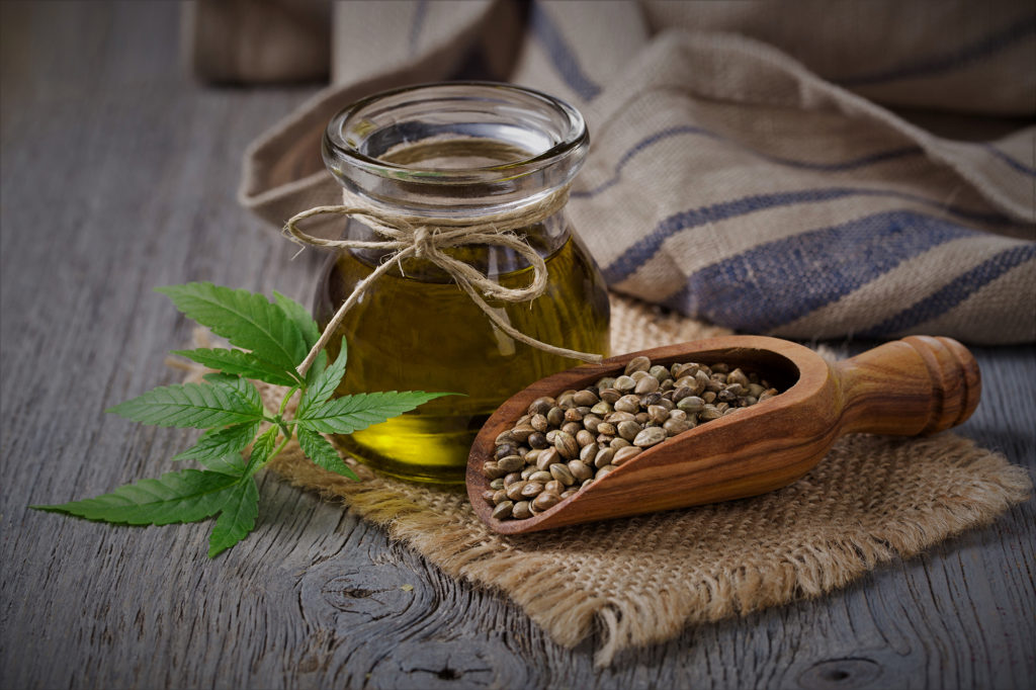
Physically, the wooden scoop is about 3 inches in length.
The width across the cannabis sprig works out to 2 inches.
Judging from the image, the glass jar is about 3 inches long.
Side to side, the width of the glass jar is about 2 inches.
